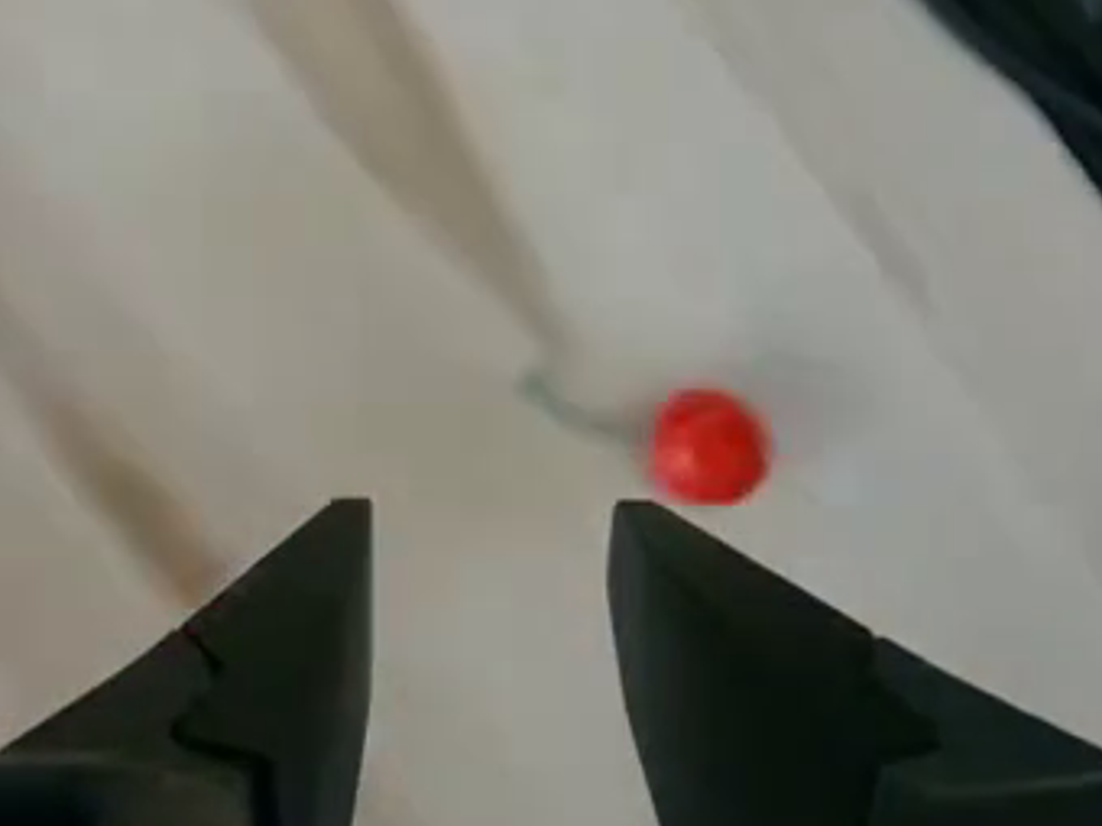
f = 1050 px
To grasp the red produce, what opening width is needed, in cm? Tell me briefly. Maybe 2.6 cm.
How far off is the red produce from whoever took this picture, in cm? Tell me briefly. It's 22.5 cm away.
